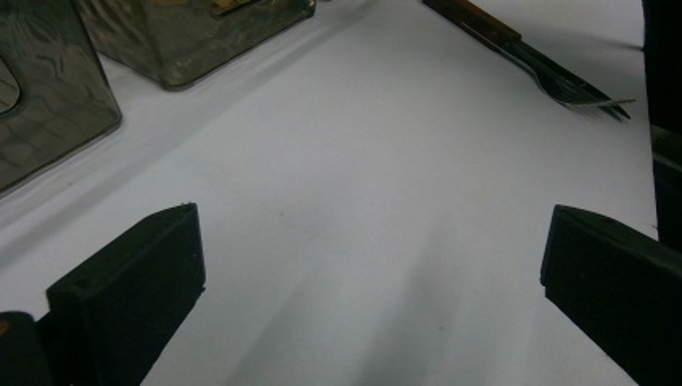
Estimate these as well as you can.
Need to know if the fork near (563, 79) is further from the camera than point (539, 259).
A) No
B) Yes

B) Yes

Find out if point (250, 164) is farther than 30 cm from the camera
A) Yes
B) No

B) No

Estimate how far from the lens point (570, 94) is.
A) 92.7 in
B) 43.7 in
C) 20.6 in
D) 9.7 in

D) 9.7 in

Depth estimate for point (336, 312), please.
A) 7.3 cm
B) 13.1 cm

B) 13.1 cm

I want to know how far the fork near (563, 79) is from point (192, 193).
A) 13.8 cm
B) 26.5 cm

B) 26.5 cm

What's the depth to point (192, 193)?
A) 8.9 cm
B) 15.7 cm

B) 15.7 cm

